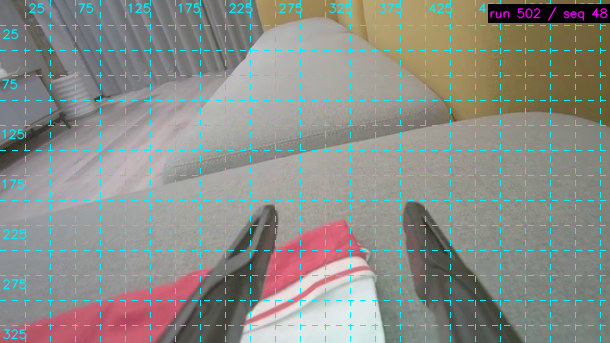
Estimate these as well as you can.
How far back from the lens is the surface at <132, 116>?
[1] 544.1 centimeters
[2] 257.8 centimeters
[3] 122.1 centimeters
[2] 257.8 centimeters
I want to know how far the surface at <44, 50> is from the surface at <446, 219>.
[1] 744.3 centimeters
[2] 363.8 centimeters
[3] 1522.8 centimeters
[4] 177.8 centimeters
[2] 363.8 centimeters
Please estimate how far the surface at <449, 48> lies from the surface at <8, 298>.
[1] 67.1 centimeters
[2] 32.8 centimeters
[1] 67.1 centimeters
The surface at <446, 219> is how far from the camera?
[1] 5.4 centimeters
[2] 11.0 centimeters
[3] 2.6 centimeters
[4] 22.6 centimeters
[4] 22.6 centimeters
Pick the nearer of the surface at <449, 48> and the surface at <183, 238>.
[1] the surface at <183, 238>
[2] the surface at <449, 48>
[1] the surface at <183, 238>
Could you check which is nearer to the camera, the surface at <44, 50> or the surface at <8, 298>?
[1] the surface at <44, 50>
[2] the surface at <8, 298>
[2] the surface at <8, 298>
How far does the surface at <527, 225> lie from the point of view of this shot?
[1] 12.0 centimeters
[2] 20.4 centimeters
[2] 20.4 centimeters
